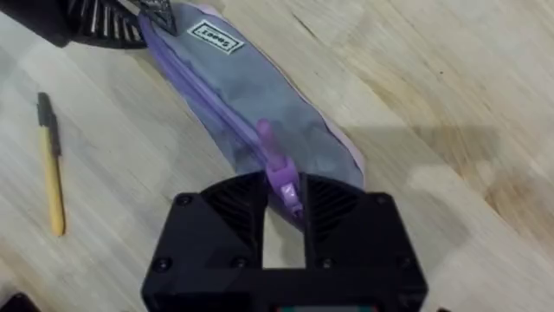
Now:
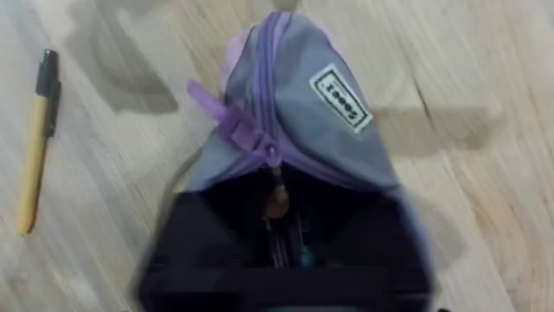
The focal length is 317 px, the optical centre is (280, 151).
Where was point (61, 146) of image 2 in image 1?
[68, 161]
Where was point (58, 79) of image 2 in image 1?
[53, 112]
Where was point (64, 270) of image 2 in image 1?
[97, 257]
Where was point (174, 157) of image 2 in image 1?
[148, 137]
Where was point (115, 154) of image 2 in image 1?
[107, 151]
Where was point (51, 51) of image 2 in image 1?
[43, 93]
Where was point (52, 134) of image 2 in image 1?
[60, 153]
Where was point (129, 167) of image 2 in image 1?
[120, 157]
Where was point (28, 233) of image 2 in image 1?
[62, 234]
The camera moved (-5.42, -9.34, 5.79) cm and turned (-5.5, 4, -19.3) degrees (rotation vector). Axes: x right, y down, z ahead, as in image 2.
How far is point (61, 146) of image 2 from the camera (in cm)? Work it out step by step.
Same point in image 1: (68, 161)
Lens distortion: small
Corrected for the turn = (68, 161) rotated by (5.5, -4, 19.3) degrees = (46, 52)
Parallax in y = 52 - 146 = -94 px
Pixels from centre = 52 - 151 = -99 px
Depth = (focal length * move down - pixels from centre * move ahead) / parallax = (317 * (-9.34) - (-99) * 5.79) / (-94) = (-2960.78 - (-573.21)) / (-94) = -2387.57 / (-94) = 25.4 cm
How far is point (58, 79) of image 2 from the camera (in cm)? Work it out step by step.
Same point in image 1: (53, 112)
Lens distortion: small
Corrected for the turn = (53, 112) rotated by (5.5, -4, 19.3) degrees = (44, -5)
Parallax in y = -5 - 79 = -84 px
Pixels from centre = -5 - 151 = -156 px
Depth = (focal length * move down - pixels from centre * move ahead) / parallax = (317 * (-9.34) - (-156) * 5.79) / (-84) = (-2960.78 - (-903.24)) / (-84) = -2057.54 / (-84) = 24.5 cm
